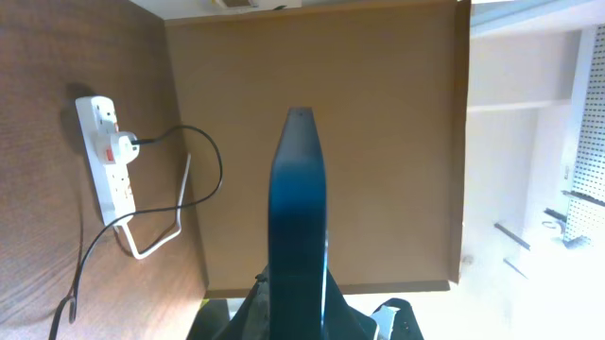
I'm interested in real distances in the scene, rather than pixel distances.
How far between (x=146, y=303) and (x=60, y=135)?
362mm

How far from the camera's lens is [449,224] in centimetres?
92.3

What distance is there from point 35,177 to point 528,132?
2.809 m

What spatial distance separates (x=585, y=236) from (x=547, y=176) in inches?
20.31

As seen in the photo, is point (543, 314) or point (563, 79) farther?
point (543, 314)

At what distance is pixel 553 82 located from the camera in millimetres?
1939

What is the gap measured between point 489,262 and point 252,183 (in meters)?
2.514

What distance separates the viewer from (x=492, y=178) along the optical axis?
239.3 cm

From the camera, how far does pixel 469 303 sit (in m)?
2.679

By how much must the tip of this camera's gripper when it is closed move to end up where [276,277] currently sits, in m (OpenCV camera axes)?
(-0.004, -0.013, -0.036)

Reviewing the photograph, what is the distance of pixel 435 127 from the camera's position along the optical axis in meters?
0.858

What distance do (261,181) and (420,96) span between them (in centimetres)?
50.7

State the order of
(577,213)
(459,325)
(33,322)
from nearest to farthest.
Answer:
1. (33,322)
2. (577,213)
3. (459,325)

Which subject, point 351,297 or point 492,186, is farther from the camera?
point 492,186

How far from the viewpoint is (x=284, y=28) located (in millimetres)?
810

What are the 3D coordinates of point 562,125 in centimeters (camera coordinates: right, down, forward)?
(177.7, -31.0, 207.5)

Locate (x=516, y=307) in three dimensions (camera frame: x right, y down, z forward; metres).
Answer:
(1.840, 1.181, 2.615)

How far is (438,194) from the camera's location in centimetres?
90.1

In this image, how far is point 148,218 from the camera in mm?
639

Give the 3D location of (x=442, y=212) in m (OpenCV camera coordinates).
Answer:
(0.418, 0.124, 0.914)

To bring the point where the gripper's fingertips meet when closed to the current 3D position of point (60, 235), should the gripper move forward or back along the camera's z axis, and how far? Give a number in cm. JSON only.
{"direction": "forward", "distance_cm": 30.7}

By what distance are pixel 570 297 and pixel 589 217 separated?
23.57 inches

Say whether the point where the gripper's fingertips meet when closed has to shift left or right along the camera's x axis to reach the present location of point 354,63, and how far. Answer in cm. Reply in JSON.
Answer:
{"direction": "right", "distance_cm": 13.8}

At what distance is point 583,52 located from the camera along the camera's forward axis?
1802 mm

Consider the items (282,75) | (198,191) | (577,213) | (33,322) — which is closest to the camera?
(33,322)

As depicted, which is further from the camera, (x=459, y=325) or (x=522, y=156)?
(x=459, y=325)

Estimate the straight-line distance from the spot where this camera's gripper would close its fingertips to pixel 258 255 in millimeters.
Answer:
911
